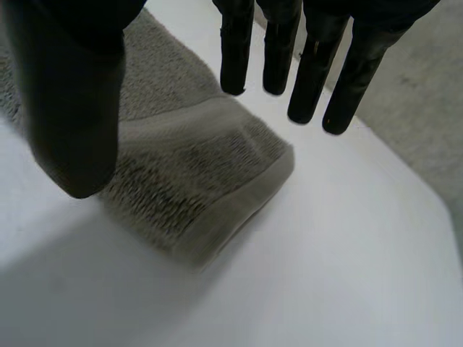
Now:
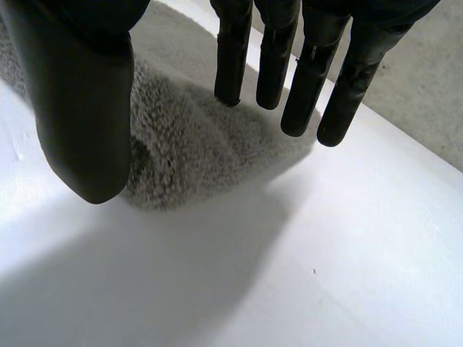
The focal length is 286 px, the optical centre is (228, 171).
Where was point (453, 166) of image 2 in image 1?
[370, 129]
